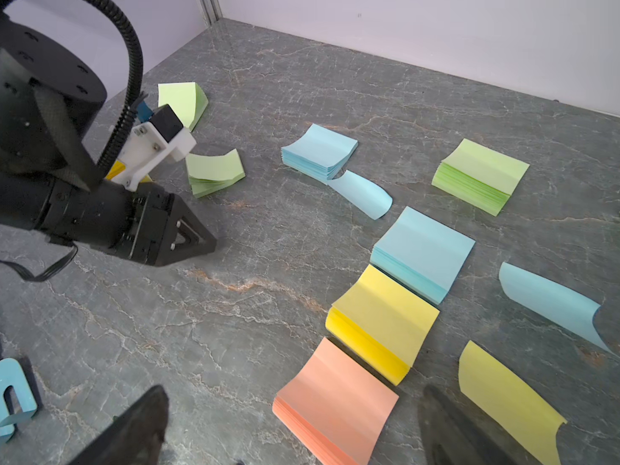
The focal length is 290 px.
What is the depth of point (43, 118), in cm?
15.5
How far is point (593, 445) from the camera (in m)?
0.212
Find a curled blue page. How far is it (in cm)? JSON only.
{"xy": [543, 295], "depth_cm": 26.4}
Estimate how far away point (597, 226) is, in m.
0.292
